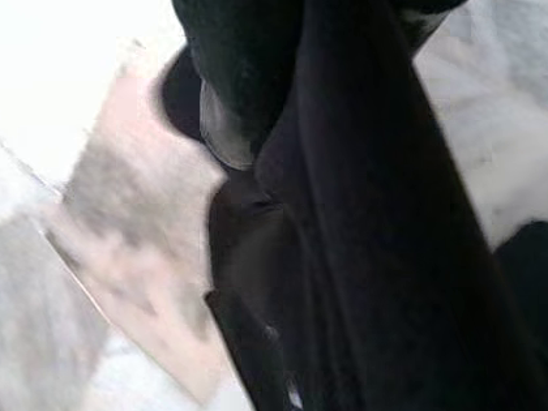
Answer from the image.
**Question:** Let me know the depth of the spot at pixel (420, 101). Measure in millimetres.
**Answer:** 67 millimetres

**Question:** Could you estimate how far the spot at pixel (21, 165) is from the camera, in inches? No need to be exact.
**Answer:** 27 inches

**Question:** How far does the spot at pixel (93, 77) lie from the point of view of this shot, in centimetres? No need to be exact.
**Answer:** 64 centimetres

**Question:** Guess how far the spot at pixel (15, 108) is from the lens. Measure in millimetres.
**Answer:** 660 millimetres

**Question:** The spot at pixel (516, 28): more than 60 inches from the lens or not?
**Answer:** No

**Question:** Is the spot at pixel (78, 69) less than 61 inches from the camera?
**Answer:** Yes

